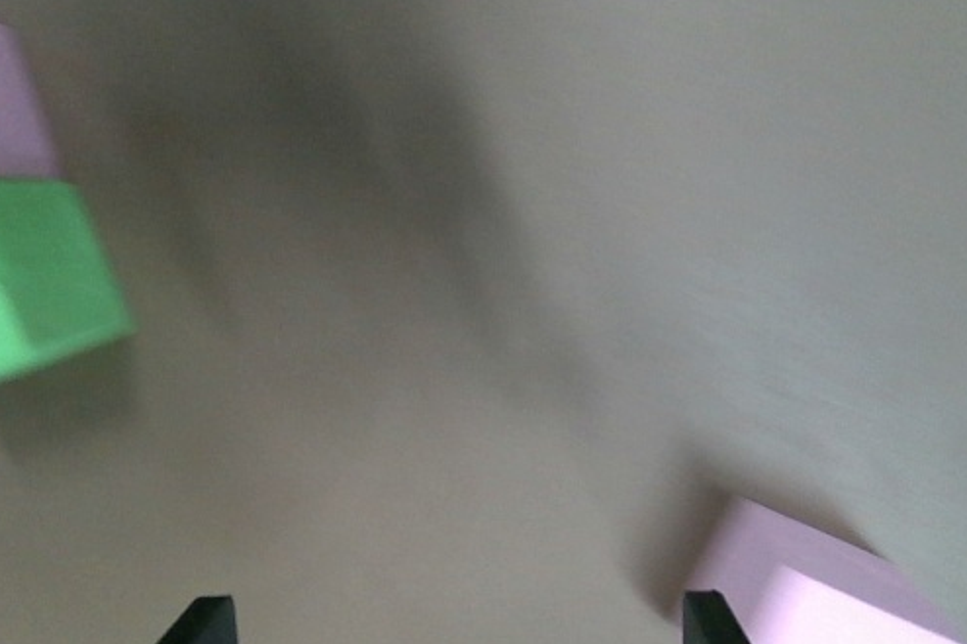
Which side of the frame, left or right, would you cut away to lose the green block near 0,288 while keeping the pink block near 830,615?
Left
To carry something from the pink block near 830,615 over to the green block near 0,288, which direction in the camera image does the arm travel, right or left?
Left
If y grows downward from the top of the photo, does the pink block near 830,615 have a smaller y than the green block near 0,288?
No
